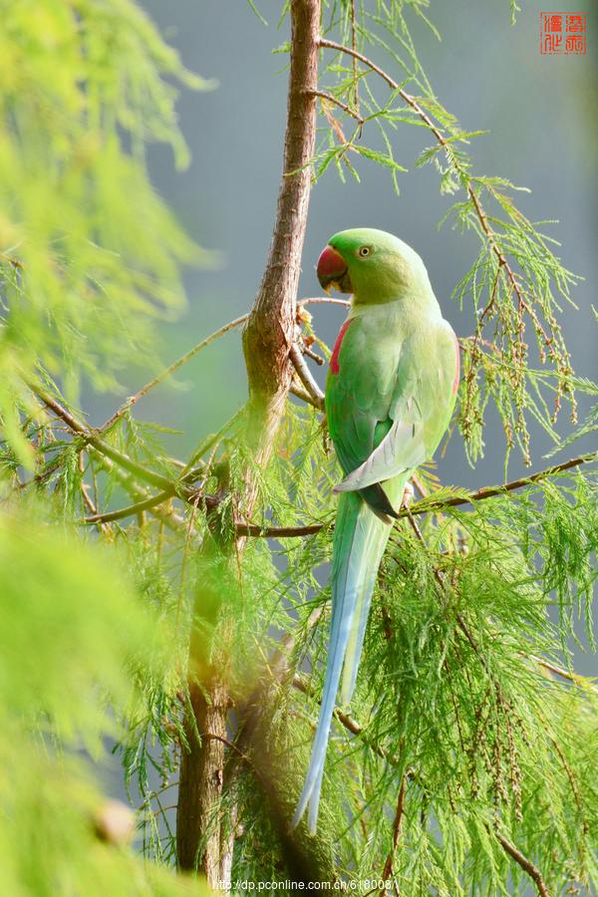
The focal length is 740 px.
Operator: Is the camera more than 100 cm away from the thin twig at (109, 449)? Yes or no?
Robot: no
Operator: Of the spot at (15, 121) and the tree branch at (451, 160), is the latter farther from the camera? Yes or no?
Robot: yes
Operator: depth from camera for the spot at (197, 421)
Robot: 79.2 cm
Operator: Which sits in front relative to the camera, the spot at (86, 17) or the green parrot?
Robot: the spot at (86, 17)
